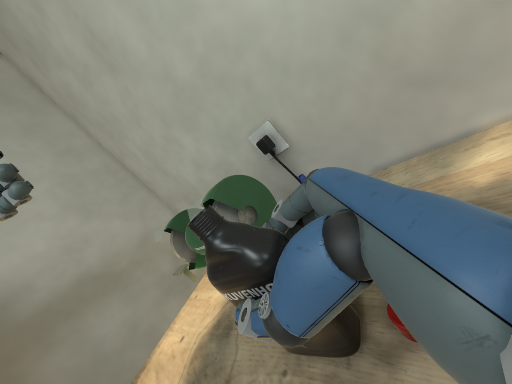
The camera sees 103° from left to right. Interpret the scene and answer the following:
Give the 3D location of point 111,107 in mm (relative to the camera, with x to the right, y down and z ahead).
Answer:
(-534, -312, 754)

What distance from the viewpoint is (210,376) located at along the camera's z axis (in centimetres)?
34.7

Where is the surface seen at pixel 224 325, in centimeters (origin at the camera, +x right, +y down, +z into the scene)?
(-6.5, 27.7, 42.4)

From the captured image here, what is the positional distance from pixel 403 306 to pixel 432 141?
1.415ft

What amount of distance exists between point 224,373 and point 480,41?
2.033 feet

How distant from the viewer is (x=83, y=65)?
67.7 cm

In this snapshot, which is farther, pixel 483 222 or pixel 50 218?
pixel 50 218

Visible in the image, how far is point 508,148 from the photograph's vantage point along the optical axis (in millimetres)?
280

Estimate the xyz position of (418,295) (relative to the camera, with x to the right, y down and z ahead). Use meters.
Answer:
(0.054, 0.034, 0.067)

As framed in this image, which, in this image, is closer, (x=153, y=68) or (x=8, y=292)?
(x=153, y=68)

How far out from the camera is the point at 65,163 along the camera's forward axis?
0.86 metres

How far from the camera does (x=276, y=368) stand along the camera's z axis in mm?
276

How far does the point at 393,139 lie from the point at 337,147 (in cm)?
10.6

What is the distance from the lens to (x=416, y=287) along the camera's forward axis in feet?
0.22

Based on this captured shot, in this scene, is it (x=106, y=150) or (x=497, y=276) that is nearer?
(x=497, y=276)

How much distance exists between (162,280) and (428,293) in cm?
106.8

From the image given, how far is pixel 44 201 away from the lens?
78.6 centimetres

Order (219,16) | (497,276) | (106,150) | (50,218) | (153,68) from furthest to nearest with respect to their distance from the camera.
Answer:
(106,150) → (50,218) → (153,68) → (219,16) → (497,276)

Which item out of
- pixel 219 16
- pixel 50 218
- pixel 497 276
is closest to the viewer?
pixel 497 276

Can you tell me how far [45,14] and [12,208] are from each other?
0.66 m

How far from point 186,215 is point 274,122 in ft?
1.26

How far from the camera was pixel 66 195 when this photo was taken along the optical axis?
32.75 inches

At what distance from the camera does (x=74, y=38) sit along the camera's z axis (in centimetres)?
61.8
